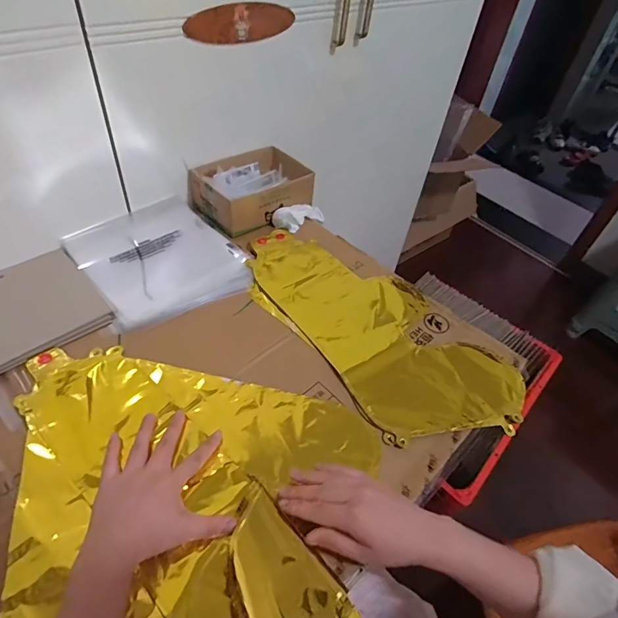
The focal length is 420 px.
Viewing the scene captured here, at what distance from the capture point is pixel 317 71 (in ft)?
4.277

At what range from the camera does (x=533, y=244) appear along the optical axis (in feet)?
7.791

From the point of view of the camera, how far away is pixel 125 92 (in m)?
0.591

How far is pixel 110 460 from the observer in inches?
17.08

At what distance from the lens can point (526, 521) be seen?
159.3 centimetres

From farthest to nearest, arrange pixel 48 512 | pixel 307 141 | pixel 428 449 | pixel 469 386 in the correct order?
pixel 307 141
pixel 469 386
pixel 428 449
pixel 48 512

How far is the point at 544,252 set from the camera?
2311 mm

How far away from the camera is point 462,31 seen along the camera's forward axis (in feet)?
3.468

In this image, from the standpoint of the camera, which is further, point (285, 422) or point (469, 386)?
point (469, 386)

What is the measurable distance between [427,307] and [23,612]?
1.906 ft

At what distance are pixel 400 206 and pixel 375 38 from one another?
55.0 cm

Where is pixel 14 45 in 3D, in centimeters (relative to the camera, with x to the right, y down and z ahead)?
(-35.3, -31.6, 50.4)

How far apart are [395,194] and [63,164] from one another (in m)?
1.143

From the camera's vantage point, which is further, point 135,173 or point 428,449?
point 135,173

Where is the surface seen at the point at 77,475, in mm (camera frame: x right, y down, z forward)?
(-234, 168, 425)

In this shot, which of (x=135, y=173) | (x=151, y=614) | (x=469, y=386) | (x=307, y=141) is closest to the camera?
(x=151, y=614)

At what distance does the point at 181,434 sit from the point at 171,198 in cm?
44.9

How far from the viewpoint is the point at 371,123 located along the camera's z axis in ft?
4.465

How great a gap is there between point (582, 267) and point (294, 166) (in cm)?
197.1

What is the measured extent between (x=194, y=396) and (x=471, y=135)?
160.7 cm

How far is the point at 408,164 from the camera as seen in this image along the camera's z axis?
1.412 m

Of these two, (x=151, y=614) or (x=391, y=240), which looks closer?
(x=151, y=614)

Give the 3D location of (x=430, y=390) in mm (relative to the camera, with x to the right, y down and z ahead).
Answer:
(157, 106, 543)
